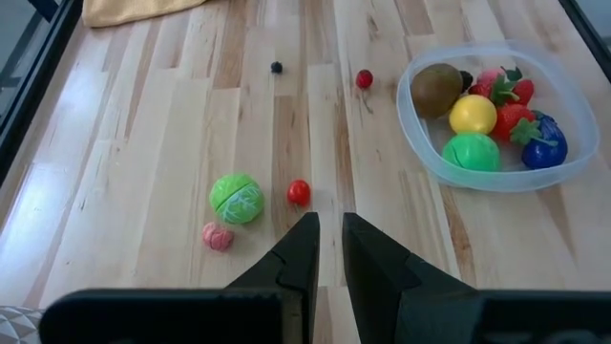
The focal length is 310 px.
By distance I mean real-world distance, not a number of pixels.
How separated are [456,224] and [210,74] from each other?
34.1cm

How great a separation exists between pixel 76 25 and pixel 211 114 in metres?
0.303

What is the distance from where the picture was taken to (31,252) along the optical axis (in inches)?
12.12

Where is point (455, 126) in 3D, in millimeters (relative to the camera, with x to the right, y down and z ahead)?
(154, -50, 321)

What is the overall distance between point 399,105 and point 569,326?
329 millimetres

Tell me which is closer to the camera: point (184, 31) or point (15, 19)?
point (184, 31)

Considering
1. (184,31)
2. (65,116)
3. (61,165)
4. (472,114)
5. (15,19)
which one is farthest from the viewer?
(15,19)

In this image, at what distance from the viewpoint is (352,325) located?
25.8 centimetres

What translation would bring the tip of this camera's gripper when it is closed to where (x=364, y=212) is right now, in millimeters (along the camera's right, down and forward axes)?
(45, 18, 194)

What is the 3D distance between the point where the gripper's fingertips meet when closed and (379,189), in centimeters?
21.3

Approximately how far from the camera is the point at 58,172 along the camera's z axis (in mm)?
350

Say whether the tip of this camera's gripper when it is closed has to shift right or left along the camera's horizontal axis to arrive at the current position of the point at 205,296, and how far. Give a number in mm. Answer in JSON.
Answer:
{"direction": "left", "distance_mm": 22}

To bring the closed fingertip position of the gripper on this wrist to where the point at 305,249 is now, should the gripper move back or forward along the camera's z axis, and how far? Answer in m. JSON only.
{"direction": "back", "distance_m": 0.034}

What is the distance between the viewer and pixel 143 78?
1.340ft

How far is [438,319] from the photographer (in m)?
0.047

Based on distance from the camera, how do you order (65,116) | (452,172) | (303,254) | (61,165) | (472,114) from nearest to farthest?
(303,254)
(452,172)
(472,114)
(61,165)
(65,116)

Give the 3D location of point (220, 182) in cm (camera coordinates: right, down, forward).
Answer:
(-8.2, 0.7, 28.9)

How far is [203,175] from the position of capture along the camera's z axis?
334mm

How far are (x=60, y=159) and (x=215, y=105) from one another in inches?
7.45

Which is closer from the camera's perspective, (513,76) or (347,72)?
(513,76)

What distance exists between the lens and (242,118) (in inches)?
14.40

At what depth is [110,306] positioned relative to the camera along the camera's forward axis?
0.035 meters

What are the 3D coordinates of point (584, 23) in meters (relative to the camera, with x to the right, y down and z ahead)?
(0.354, -0.194, 0.393)

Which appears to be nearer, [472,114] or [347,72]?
[472,114]

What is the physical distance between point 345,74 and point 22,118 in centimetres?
40.6

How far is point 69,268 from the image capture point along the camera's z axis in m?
0.298

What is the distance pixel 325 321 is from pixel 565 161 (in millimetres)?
286
